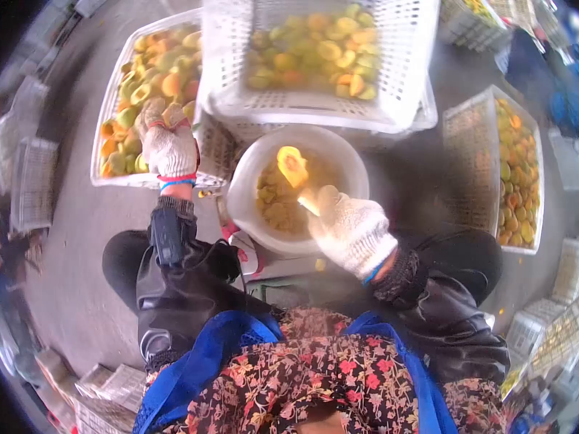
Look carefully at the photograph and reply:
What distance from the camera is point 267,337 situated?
0.282 meters

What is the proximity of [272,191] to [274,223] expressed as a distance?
0.281ft

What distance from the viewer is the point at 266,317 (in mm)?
328

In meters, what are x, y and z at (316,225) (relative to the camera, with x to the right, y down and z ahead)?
(0.036, 0.012, 0.291)

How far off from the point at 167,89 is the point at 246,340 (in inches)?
20.59

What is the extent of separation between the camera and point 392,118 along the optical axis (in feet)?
1.179

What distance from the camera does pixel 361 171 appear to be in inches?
17.50

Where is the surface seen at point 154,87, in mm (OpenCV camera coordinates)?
(-316, -297, 377)

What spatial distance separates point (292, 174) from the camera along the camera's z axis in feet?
0.900

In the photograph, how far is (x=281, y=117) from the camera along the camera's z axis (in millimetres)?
353

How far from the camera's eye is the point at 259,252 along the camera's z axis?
684 mm

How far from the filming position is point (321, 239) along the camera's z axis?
28.5 centimetres

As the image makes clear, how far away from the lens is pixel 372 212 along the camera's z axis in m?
0.269

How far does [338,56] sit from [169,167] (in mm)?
444

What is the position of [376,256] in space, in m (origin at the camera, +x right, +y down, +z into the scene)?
(0.105, 0.048, 0.254)
